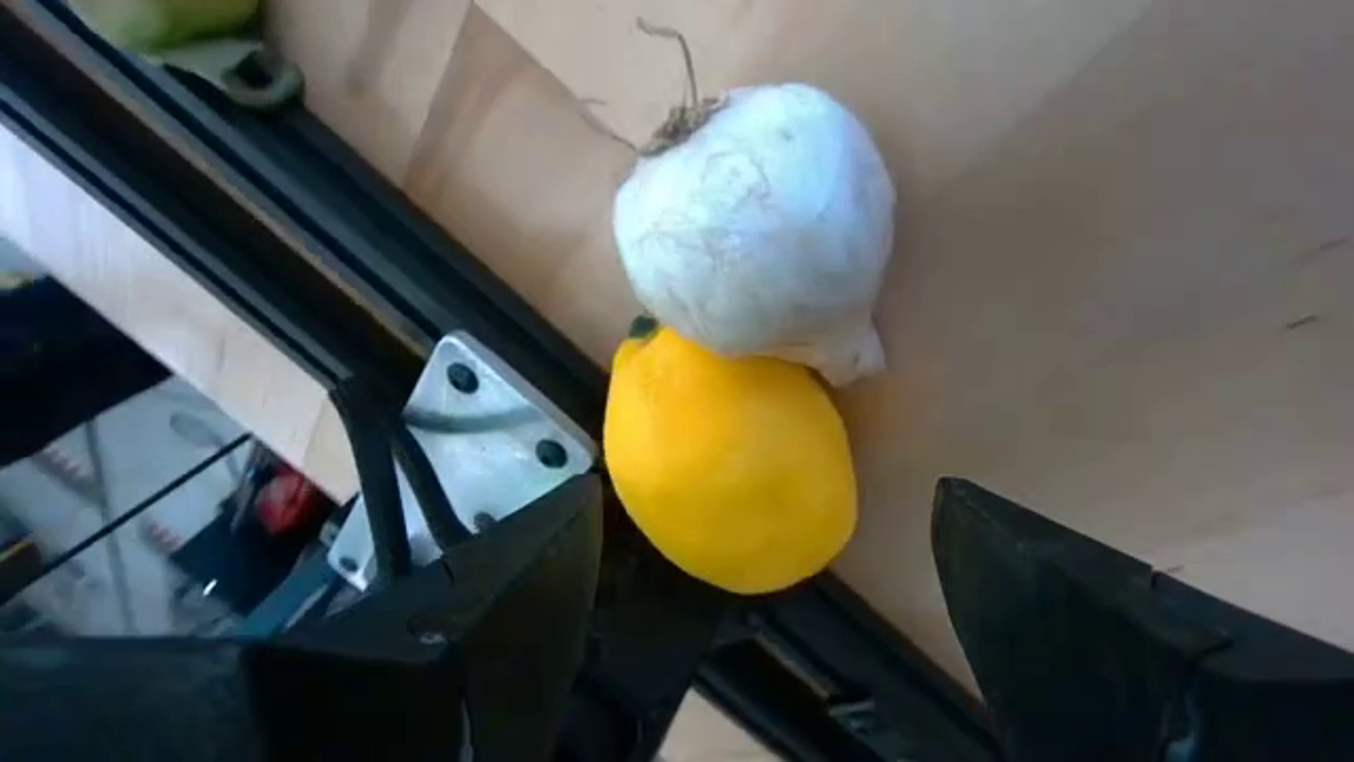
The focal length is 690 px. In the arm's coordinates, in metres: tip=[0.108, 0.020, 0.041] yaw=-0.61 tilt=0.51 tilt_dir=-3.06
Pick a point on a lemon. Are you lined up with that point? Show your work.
Lemon: pixel (728, 466)
Where the gripper would land: (793, 408)
Error right in the picture ≈ -0.008 m
Error up in the picture ≈ -0.007 m
Picture right, in the arm's axes = (cos(yaw), sin(yaw)) = (cos(-0.61), sin(-0.61)) = (0.820, -0.573)
Picture up, in the arm's axes = (-sin(yaw), cos(yaw)) = (0.573, 0.820)
Move = error right × picture right + error up × picture up = -0.008 × (0.820, -0.573) + (-0.007) × (0.573, 0.820) = (-0.011, -0.001) m
Goal = tip + move = (0.108, 0.020) + (-0.011, -0.001) = (0.097, 0.019) m
Distance to move = √((-0.011)² + (-0.001)²) = 0.011 m
Lined up (within 0.02 m)? 0.011 < 0.02, so yes
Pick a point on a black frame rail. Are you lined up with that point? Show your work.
Black frame rail: pixel (318, 276)
Where the gripper would land: (793, 408)
Error right in the picture ≈ -0.146 m
Error up in the picture ≈ -0.013 m, after correcting for the viewing angle (in raw pixels, the point is above the landing spot)
Picture right, in the arm's axes = (cos(yaw), sin(yaw)) = (cos(-0.61), sin(-0.61)) = (0.820, -0.573)
Picture up, in the arm's axes = (-sin(yaw), cos(yaw)) = (0.573, 0.820)
Move = error right × picture right + error up × picture up = -0.146 × (0.820, -0.573) + (-0.013) × (0.573, 0.820) = (-0.127, 0.073) m
Goal = tip + move = (0.108, 0.020) + (-0.127, 0.073) = (-0.019, 0.093) m
Distance to move = √((-0.127)² + 0.073²) = 0.146 m
Lined up (within 0.02 m)? 0.146 ≥ 0.02, so no
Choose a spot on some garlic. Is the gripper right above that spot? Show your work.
Garlic: pixel (756, 216)
Where the gripper would land: (793, 408)
Error right in the picture ≈ -0.007 m
Error up in the picture ≈ 0.041 m
Picture right, in the arm's axes = (cos(yaw), sin(yaw)) = (cos(-0.61), sin(-0.61)) = (0.820, -0.573)
Picture up, in the arm's axes = (-sin(yaw), cos(yaw)) = (0.573, 0.820)
Move = error right × picture right + error up × picture up = -0.007 × (0.820, -0.573) + 0.041 × (0.573, 0.820) = (0.018, 0.038) m
Goal = tip + move = (0.108, 0.020) + (0.018, 0.038) = (0.126, 0.058) m
Distance to move = √(0.018² + 0.038²) = 0.042 m
Lined up (within 0.02 m)? 0.042 ≥ 0.02, so no
